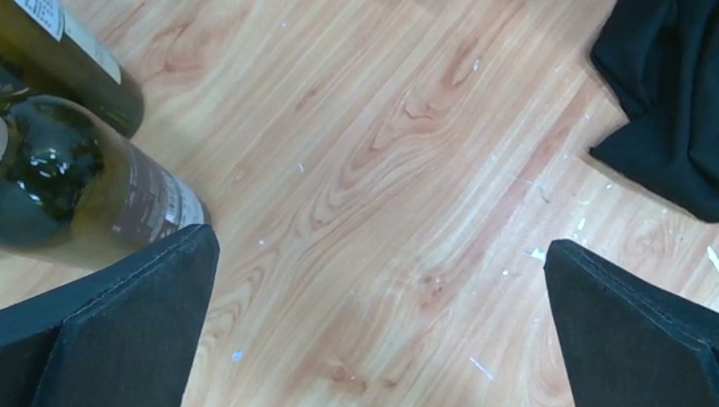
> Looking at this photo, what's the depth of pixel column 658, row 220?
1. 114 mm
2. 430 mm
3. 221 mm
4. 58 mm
2
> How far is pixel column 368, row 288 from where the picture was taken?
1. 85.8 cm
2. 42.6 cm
2
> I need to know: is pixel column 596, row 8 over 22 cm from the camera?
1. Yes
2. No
1
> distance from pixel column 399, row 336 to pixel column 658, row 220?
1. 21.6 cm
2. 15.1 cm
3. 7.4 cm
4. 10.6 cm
1
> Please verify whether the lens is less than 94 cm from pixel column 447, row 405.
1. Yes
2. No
1
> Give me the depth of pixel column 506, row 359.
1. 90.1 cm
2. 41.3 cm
2
